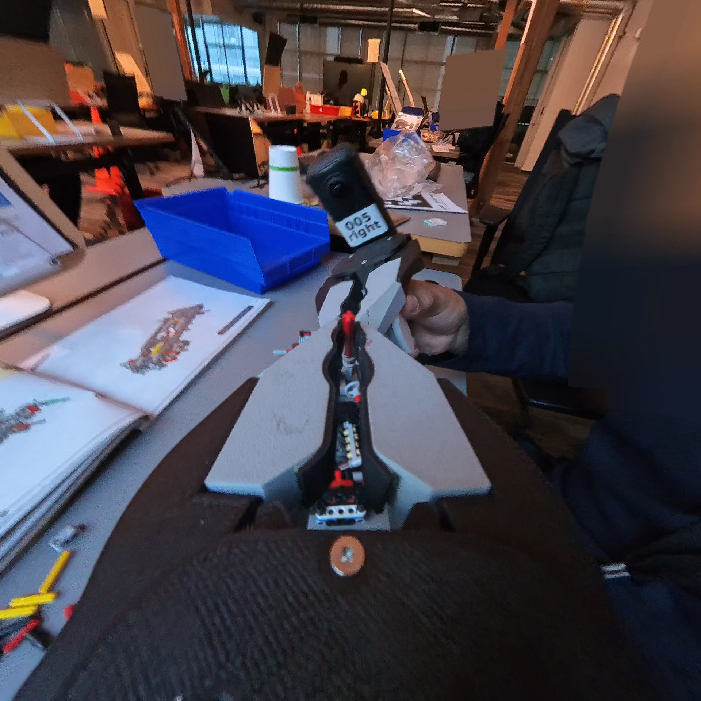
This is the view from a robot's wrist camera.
The range from the camera to the surface at column 32, row 24 is 120.4 centimetres.
The photo places the surface at column 526, row 287 at a depth of 105.4 centimetres.
The depth of the surface at column 427, row 654 is 4.0 centimetres.
